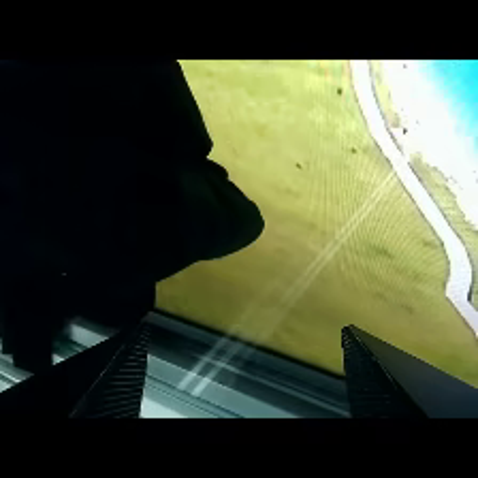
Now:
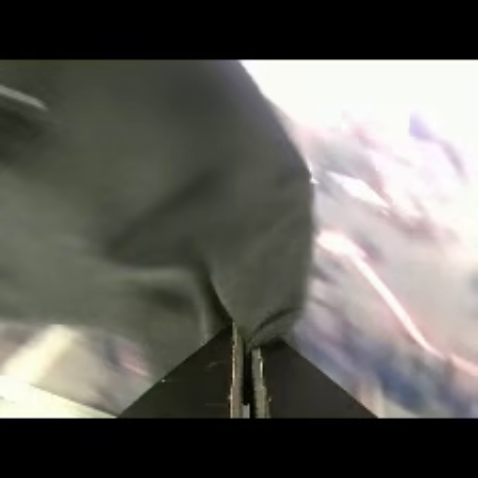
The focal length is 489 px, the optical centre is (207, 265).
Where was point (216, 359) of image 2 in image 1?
on the gripper
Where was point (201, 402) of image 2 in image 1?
on the gripper
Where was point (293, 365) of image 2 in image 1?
on the gripper
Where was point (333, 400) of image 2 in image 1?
on the gripper
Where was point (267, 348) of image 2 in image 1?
on the gripper
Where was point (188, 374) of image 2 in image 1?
on the gripper
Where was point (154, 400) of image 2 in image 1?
on the gripper
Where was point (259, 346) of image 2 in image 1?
on the gripper
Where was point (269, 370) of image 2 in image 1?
on the gripper
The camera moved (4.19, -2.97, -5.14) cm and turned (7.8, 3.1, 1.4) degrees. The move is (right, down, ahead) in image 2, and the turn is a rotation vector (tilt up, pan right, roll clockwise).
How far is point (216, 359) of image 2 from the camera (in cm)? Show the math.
Same point in image 1: it moves with the camera, so can't triangulate
Estimated depth: about 13.1 cm
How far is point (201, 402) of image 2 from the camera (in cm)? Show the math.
Same point in image 1: it moves with the camera, so can't triangulate
Estimated depth: about 10.6 cm
